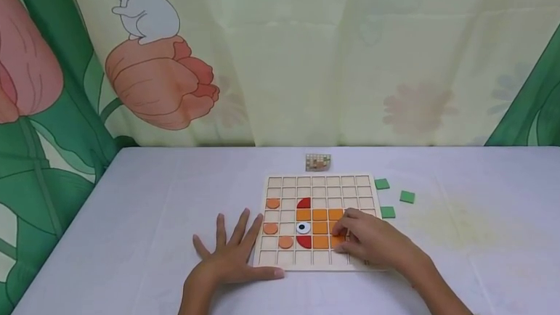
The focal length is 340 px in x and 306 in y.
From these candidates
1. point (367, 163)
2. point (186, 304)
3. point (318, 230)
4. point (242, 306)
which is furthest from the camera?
point (367, 163)

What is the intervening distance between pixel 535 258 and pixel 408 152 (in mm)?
307

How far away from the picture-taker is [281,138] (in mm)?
774

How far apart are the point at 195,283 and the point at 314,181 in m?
0.311

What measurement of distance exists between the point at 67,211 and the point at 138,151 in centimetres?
21.2

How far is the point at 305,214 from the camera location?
0.633m

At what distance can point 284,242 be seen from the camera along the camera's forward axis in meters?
0.596

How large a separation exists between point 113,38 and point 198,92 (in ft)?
0.620

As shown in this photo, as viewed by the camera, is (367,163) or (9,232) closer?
(9,232)

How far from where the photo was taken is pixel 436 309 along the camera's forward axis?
434 mm

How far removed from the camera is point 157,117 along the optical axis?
0.761 metres

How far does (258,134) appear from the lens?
765 mm

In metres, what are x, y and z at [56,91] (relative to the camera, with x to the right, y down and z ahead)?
(-0.411, -0.135, 0.641)

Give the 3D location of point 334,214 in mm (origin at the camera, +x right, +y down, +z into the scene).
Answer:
(101, 115, 629)

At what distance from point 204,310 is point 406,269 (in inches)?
11.15

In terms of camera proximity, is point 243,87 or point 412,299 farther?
point 243,87

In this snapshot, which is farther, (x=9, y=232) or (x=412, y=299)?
(x=9, y=232)

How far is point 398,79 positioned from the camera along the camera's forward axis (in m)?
0.632

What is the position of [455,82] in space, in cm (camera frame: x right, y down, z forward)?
(33.5, -15.9, 62.2)

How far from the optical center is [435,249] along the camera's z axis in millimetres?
568

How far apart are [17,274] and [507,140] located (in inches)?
37.59

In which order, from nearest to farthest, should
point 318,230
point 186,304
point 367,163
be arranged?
point 186,304
point 318,230
point 367,163

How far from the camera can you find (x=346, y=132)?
0.751 m
